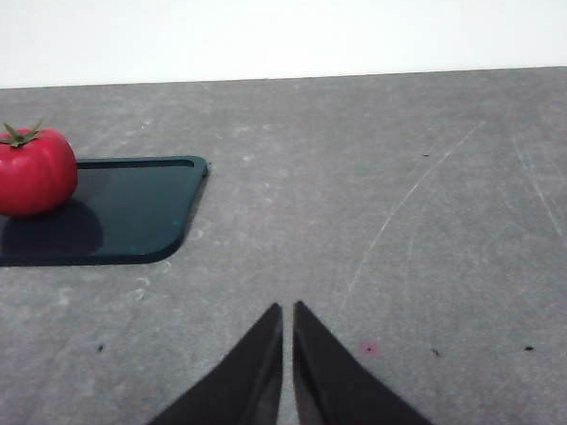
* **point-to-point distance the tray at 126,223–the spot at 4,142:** 11.6 cm
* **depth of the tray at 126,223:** 35.4 cm
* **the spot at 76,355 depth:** 25.4 cm
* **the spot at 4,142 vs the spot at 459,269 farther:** the spot at 4,142
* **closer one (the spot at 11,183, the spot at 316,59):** the spot at 11,183
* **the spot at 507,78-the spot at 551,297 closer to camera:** the spot at 551,297
